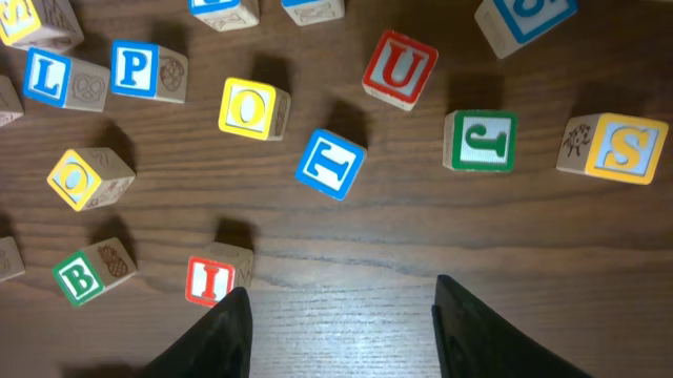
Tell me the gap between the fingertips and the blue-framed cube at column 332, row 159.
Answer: Approx. 10.2 centimetres
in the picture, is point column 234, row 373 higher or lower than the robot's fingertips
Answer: Lower
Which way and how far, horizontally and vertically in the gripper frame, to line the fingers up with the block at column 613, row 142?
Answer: Right by 13.4 centimetres / up by 2.4 centimetres
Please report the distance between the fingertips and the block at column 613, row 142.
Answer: Approx. 16.0 centimetres
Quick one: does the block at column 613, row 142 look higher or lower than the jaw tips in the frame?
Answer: Higher
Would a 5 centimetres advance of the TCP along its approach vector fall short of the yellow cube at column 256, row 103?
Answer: Yes
